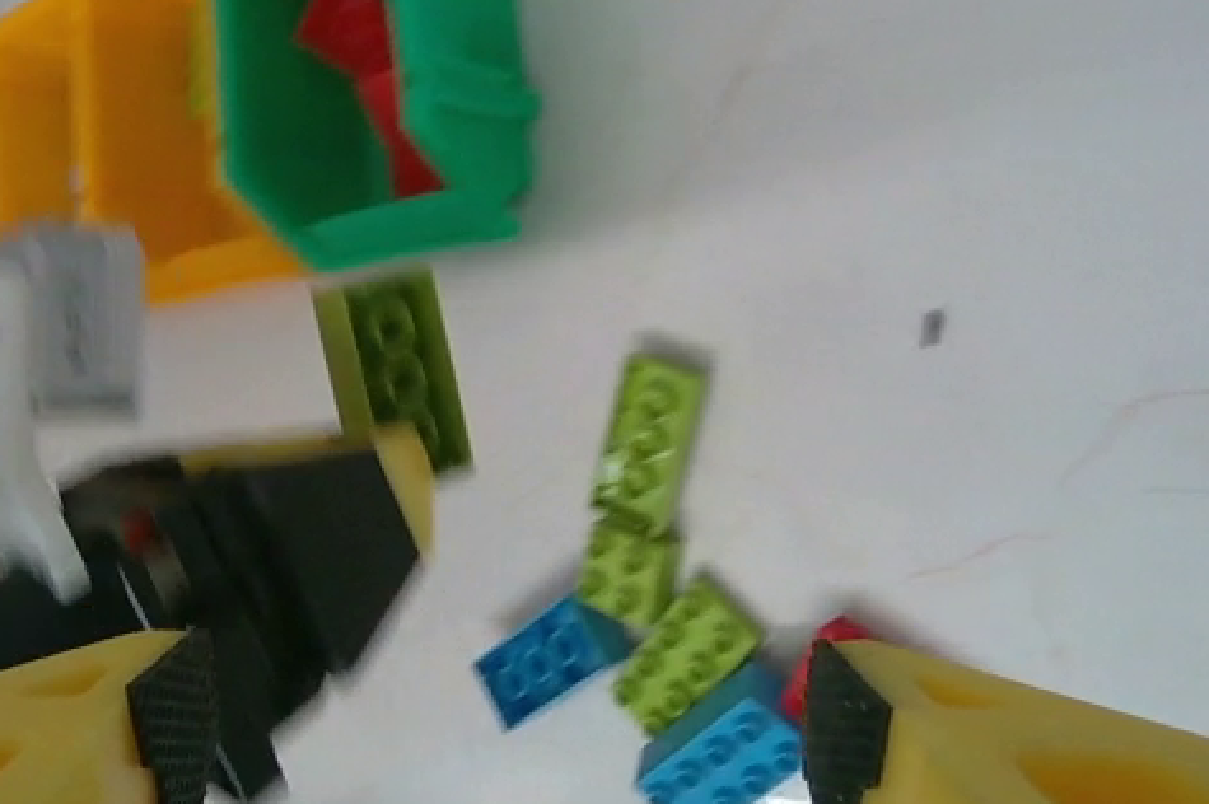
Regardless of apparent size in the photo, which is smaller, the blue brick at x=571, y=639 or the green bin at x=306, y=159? the blue brick
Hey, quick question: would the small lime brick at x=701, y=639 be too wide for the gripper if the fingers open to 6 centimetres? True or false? false
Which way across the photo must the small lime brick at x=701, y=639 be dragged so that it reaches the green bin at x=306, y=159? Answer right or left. left
